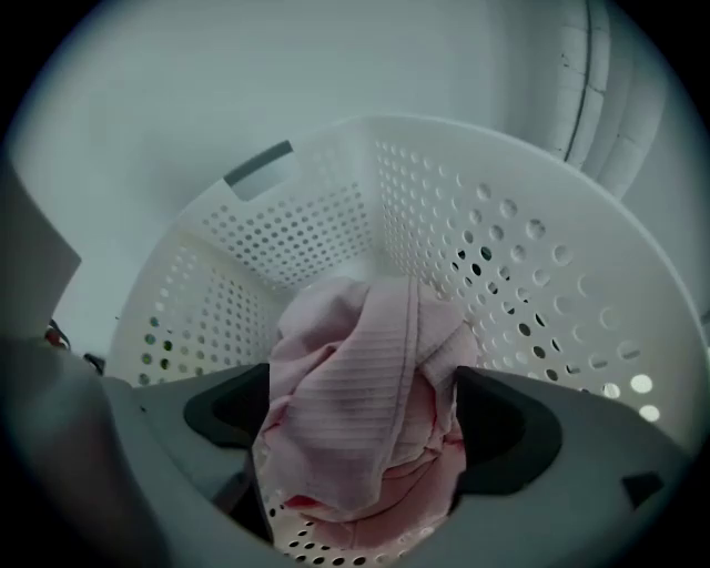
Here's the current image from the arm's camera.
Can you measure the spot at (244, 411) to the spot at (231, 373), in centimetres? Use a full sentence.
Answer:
The distance of the spot at (244, 411) from the spot at (231, 373) is about 1.6 centimetres.
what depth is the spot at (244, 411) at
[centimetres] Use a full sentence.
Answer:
The picture puts the spot at (244, 411) at a depth of 5.0 centimetres.
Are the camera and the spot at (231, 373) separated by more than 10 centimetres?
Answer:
no
